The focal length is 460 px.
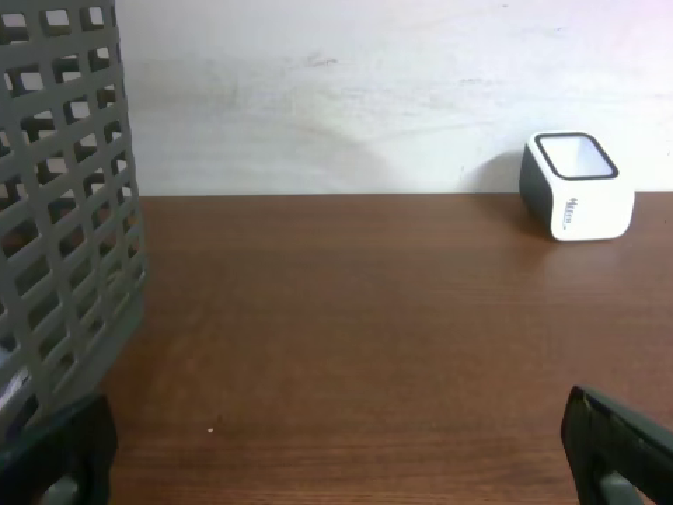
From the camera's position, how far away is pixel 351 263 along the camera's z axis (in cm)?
47.7

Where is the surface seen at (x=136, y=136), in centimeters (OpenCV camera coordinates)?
(-26.9, -15.6, 61.4)

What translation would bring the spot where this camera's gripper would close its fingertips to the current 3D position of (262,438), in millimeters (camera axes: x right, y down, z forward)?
(-48, 86, 199)

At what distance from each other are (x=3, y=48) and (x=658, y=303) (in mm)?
501

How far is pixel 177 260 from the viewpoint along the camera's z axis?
0.491 meters

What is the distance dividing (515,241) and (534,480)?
11.69 inches

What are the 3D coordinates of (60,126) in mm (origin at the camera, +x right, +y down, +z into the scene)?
(-147, -67, 242)

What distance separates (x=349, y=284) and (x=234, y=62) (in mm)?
321

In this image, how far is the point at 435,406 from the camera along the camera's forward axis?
1.026 ft

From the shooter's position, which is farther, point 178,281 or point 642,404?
point 178,281

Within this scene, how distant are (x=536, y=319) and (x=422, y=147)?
0.295 metres

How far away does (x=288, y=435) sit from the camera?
0.294 metres

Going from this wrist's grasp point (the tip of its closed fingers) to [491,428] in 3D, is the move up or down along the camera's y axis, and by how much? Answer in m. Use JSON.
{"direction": "down", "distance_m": 0.081}

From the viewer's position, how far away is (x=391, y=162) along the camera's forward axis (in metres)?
0.614

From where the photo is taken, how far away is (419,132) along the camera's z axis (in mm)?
593

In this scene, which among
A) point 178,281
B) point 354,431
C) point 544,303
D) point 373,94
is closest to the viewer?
point 354,431

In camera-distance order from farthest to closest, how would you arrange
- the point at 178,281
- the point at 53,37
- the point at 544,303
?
the point at 178,281 → the point at 544,303 → the point at 53,37

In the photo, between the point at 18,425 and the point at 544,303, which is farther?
the point at 544,303

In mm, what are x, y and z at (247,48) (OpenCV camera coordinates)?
(-108, -248, 553)

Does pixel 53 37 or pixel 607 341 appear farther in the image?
pixel 607 341

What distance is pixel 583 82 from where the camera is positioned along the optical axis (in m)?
0.551

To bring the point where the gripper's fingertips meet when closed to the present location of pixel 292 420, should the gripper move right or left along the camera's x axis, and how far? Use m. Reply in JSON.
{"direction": "left", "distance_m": 0.030}

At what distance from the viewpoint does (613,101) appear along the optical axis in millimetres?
561

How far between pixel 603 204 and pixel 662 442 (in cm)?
47.8

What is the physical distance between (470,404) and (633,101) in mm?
474

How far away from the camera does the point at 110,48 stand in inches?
10.95

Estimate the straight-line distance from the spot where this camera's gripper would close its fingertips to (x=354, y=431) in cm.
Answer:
21.8
